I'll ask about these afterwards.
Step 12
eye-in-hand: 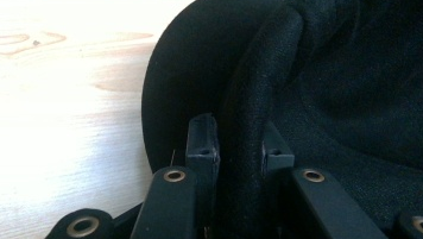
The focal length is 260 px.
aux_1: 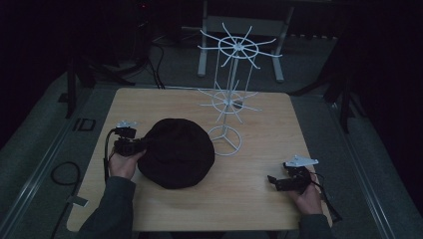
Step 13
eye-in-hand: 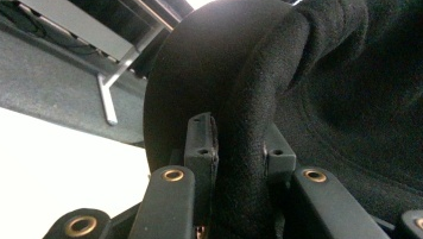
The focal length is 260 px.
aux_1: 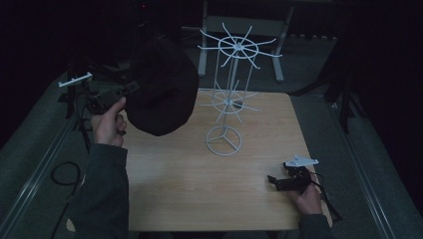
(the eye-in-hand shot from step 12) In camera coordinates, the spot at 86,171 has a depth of 0.163 metres.
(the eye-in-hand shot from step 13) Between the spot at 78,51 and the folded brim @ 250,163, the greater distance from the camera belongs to the spot at 78,51.
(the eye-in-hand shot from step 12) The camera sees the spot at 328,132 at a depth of 0.178 metres.
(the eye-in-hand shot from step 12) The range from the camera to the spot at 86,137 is 0.173 metres.
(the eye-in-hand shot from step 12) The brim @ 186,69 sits 0.135 metres from the camera.
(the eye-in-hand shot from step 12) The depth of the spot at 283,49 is 0.091 metres.
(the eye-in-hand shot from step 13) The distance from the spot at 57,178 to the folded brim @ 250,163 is 0.388 metres.
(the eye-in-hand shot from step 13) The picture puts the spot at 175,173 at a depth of 0.074 metres.
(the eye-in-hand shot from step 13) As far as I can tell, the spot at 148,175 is 0.553 metres from the camera.
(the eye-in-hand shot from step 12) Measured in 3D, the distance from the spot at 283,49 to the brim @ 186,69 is 0.058 metres.
